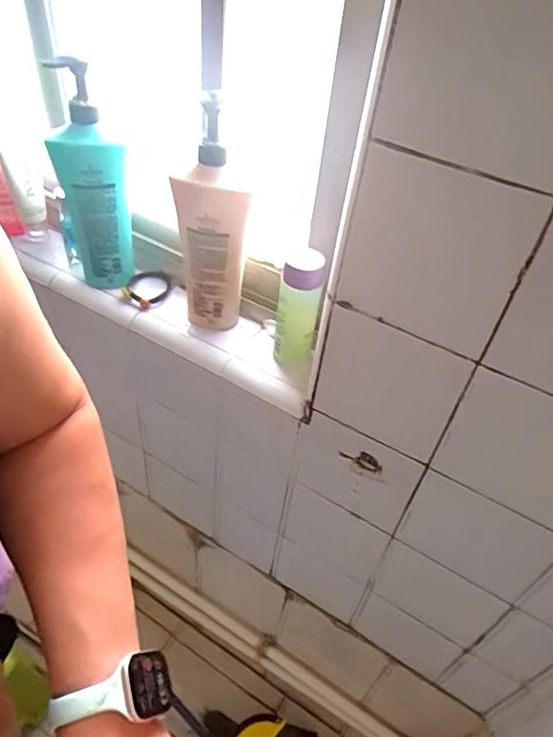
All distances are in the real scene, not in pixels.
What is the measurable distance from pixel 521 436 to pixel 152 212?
0.549m

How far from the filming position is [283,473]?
70.7 centimetres

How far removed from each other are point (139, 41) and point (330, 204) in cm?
29.0

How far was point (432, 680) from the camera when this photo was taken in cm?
79.8

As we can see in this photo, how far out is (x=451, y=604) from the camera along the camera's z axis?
67.8 cm

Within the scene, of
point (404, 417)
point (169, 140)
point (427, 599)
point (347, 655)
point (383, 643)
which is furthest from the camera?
point (347, 655)

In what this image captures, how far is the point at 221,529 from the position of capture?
0.899 m

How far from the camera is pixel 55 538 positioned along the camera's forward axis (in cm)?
34.8

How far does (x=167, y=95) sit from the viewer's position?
1.985ft

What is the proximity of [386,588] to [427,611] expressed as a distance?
0.061 metres

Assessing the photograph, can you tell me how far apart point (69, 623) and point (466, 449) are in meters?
0.380

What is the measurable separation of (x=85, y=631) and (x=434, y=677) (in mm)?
656

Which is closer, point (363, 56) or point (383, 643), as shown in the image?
point (363, 56)

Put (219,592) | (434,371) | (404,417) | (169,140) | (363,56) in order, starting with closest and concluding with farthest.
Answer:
(363,56) < (434,371) < (404,417) < (169,140) < (219,592)

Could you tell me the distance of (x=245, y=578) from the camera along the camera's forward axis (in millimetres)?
1042

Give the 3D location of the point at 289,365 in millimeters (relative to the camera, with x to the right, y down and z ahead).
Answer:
(17, -4, 664)

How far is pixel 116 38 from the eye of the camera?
0.602m

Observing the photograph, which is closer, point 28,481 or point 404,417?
point 28,481

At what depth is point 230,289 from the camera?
0.657 m

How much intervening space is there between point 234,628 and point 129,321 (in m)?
0.721

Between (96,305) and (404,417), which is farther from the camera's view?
(96,305)

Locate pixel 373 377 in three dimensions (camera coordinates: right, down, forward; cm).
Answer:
(9.9, 0.9, 53.0)

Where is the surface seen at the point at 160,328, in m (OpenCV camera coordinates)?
(-0.153, -0.053, 0.692)
